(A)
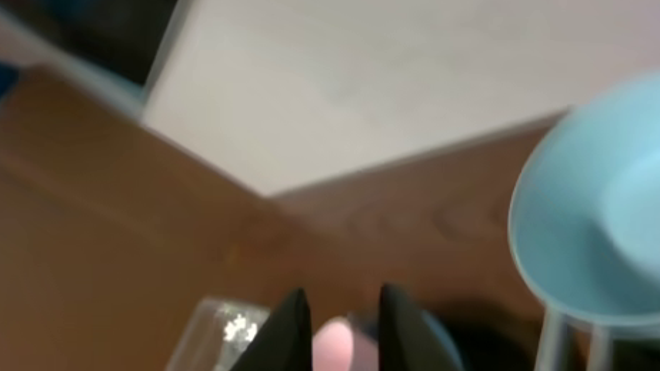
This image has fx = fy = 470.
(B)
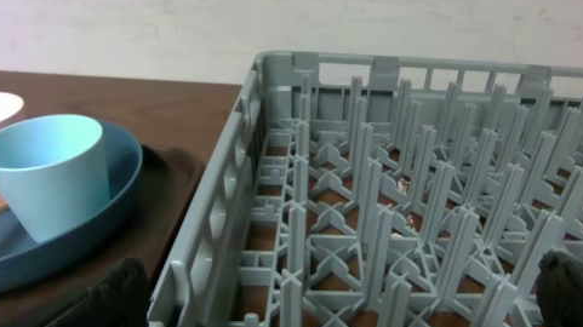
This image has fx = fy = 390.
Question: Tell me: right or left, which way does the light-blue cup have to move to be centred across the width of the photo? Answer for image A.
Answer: left

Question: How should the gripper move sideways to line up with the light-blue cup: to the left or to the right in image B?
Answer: left

